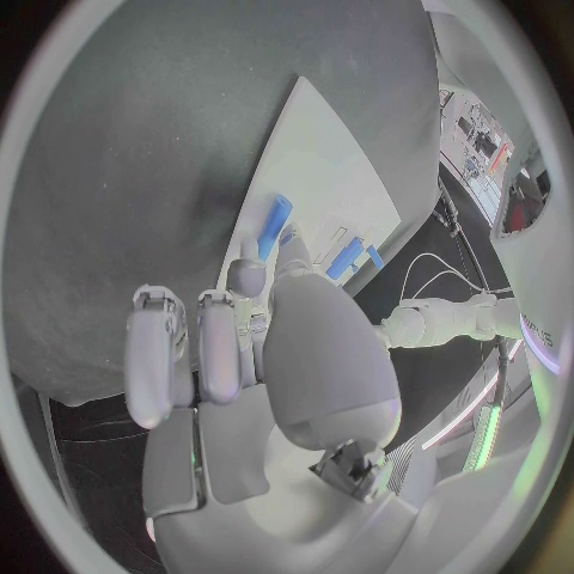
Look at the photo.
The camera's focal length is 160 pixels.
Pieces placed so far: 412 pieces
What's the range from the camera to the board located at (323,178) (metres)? 0.125
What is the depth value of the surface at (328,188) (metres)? 0.136
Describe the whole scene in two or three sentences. A grey robot hand reaches over a pale board lying on a dark grey surface, with a few blue pieces on or above the board. Another pale robot arm and part of a white robot body are on the right, near some glowing light strips. The view is a round, wide-angle one with dark corners.
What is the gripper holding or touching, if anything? It seems to be holding a blue piece at its fingertips.
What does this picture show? It shows a robot hand working with blue pieces at a pale board on a dark surface.
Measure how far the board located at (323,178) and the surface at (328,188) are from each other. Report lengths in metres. 0.013
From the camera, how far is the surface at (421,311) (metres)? 0.350
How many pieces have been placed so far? 412 pieces
